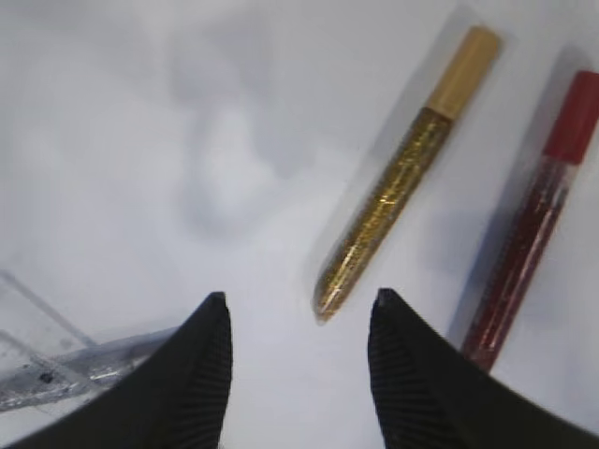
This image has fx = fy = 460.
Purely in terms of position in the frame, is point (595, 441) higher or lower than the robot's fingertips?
lower
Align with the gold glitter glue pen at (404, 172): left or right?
right
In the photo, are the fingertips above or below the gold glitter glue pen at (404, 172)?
below
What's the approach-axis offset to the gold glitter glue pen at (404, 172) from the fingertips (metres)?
0.06
